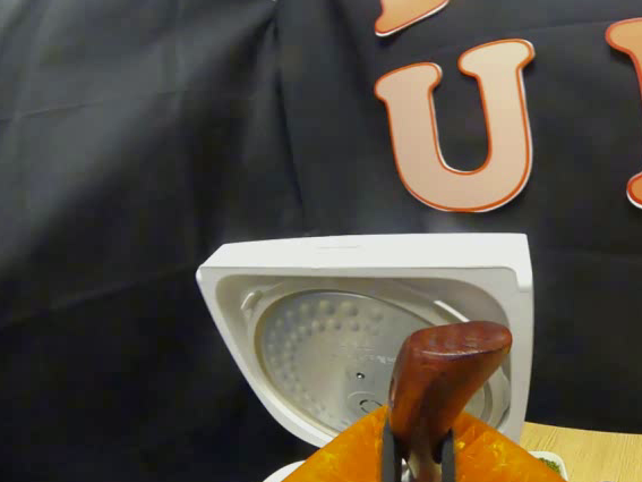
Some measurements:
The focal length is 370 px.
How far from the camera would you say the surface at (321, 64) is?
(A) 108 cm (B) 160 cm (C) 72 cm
(C) 72 cm
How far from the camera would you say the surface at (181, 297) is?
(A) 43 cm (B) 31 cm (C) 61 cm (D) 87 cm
(D) 87 cm
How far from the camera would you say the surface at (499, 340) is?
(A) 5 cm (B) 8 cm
(B) 8 cm
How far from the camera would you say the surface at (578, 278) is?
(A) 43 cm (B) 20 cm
(A) 43 cm
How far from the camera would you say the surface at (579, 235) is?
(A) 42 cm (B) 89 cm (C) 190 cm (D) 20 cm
(A) 42 cm
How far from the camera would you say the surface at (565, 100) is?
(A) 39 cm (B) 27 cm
(A) 39 cm
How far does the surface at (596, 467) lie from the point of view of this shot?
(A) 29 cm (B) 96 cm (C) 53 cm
(A) 29 cm
